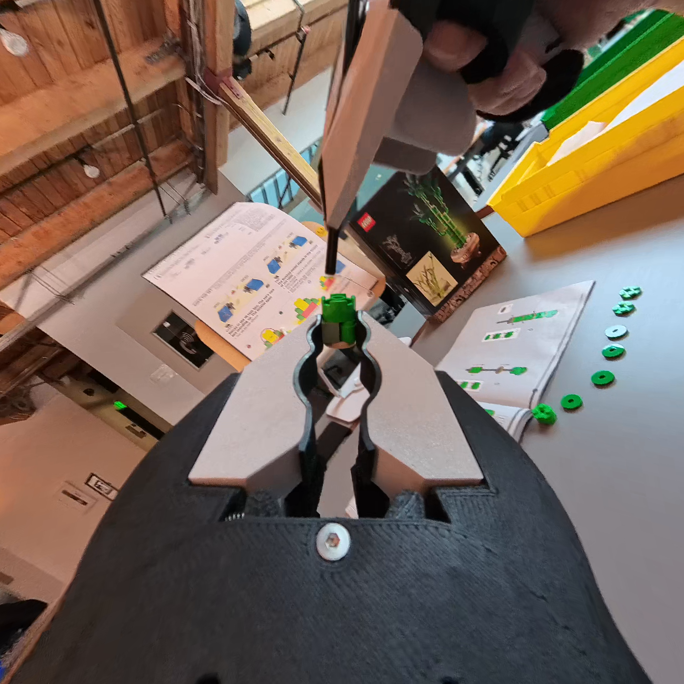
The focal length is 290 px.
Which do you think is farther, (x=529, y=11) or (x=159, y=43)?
(x=159, y=43)

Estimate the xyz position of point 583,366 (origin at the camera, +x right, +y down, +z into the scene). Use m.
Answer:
(0.235, 0.024, 0.279)

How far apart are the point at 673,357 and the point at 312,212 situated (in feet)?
15.851

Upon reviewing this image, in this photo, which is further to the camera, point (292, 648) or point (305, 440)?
point (305, 440)

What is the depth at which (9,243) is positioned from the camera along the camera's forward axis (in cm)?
306.2

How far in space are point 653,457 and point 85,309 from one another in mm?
5067

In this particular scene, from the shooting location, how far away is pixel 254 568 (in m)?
0.047

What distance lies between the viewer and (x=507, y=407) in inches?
11.67

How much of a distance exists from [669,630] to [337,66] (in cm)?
31.8

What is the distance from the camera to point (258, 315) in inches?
21.03

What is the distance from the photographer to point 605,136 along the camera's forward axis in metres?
0.373

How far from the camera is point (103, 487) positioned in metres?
2.451

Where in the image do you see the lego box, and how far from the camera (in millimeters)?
(430, 244), 536 millimeters

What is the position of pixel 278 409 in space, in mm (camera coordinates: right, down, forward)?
(-18, 19, 82)

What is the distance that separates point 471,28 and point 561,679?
164 millimetres

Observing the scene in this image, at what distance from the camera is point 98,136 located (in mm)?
2960

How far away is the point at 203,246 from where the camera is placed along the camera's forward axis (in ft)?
1.977

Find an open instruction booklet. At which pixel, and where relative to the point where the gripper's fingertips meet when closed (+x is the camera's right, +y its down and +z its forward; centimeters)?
(517, 347), offset (22.3, 2.2, 21.0)
